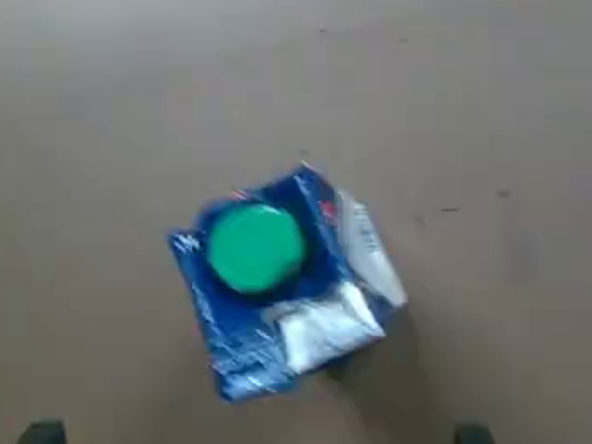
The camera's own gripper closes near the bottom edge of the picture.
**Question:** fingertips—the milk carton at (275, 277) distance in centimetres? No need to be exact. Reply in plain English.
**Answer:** I'd put it at 9 cm.

